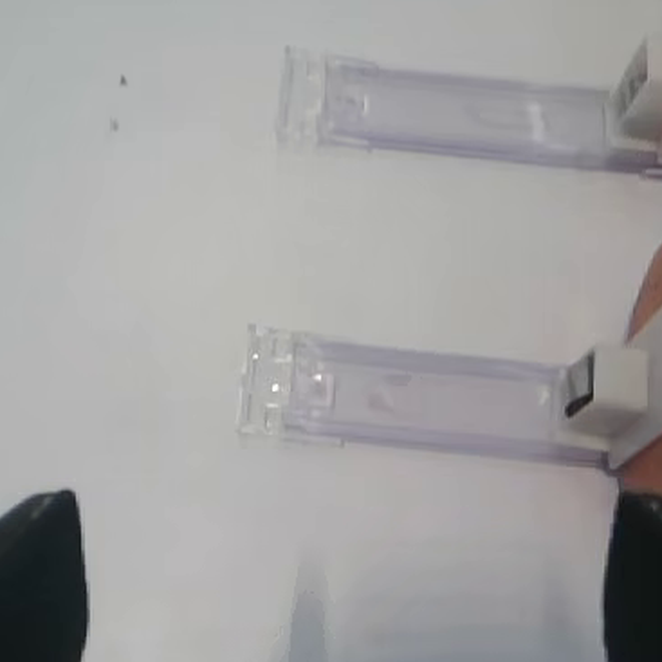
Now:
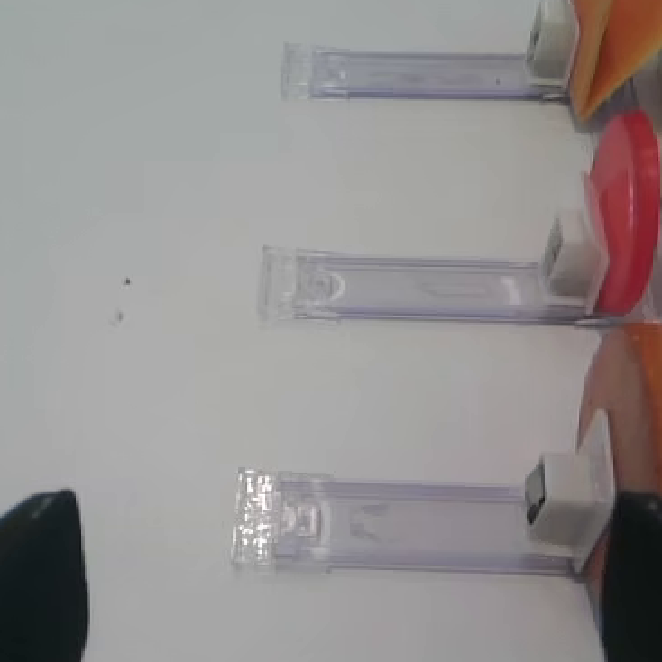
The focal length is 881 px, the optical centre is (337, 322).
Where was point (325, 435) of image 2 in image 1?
[346, 290]
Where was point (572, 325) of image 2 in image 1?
[639, 174]
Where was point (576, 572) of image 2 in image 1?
[610, 467]
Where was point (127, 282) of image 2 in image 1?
[123, 85]
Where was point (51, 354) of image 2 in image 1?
[36, 170]
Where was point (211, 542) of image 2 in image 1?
[215, 403]
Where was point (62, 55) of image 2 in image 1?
out of view
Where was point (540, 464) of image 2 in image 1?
[589, 355]
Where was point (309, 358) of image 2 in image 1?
[332, 195]
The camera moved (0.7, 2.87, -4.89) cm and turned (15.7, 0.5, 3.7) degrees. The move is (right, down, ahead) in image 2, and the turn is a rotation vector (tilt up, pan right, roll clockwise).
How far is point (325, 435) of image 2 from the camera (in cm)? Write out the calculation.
Same point in image 1: (346, 290)
Lens distortion: small
Without the rotation = (346, 290) rotated by (-15.7, -0.5, -3.7) degrees = (344, 535)
Disparity in y = 535 − 435 = 100 px
Pixels from centre = 535 − 322 = 213 px
Depth = (focal length × move down − pixels from centre × move ahead) ÷ disparity = (881 × 2.87 − 213 × (-4.89)) ÷ 100 = (2528.47 − (-1041.57)) ÷ 100 = 3570.04 ÷ 100 = 35.7 cm
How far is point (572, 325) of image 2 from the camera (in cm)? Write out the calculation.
Same point in image 1: (639, 174)
Lens distortion: small
Without the rotation = (639, 174) rotated by (-15.7, -0.5, -3.7) degrees = (625, 398)
Disparity in y = 398 − 325 = 73 px
Pixels from centre = 398 − 322 = 76 px
Depth = (focal length × move down − pixels from centre × move ahead) ÷ disparity = (881 × 2.87 − 76 × (-4.89)) ÷ 73 = (2528.47 − (-371.64)) ÷ 73 = 2900.11 ÷ 73 = 39.7 cm
